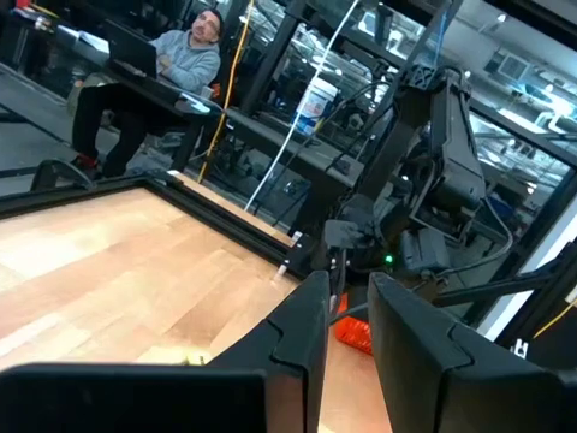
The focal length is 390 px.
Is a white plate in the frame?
no
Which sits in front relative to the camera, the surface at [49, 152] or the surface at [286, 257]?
the surface at [286, 257]
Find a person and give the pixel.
[182, 60]
